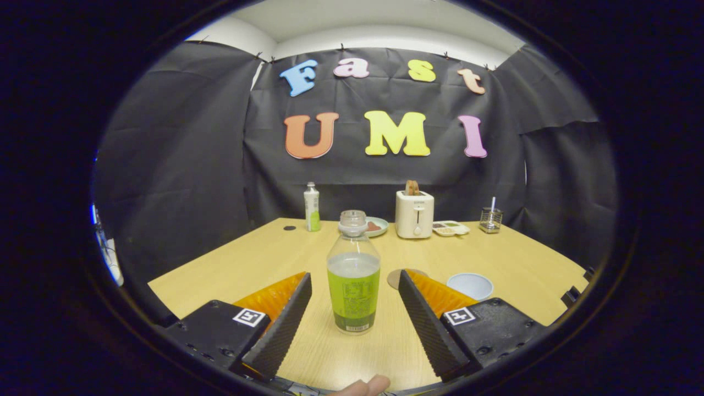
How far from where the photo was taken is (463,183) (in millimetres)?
866

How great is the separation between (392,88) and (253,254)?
1.193m

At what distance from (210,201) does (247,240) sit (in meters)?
0.399

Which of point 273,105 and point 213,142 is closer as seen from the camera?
point 213,142

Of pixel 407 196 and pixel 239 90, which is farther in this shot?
pixel 239 90

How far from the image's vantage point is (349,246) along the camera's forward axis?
0.170 m

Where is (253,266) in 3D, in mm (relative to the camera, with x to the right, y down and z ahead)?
(-266, 190, 368)

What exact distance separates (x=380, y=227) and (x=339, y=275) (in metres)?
0.544

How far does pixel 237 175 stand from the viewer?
83.4cm

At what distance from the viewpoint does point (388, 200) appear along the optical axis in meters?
0.907

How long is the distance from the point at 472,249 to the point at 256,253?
2.226ft

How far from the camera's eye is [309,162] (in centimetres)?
92.1

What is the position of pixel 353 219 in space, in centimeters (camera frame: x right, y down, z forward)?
(-0.3, 2.0, 17.5)

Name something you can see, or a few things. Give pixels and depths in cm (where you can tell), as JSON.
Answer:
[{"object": "wire holder", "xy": [490, 219]}, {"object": "pale cup", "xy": [469, 286], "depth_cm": 18.6}, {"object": "wooden bench", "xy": [264, 258], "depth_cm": 42.2}, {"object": "juice bottle", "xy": [354, 272], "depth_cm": 16.1}, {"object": "round coaster", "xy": [397, 278]}, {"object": "small plate", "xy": [380, 224]}]

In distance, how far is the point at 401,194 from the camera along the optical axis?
25.97 inches

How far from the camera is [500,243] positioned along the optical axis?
1.552 feet

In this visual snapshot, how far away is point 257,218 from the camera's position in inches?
37.28

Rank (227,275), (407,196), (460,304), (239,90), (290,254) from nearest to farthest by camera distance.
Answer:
(460,304), (227,275), (290,254), (407,196), (239,90)
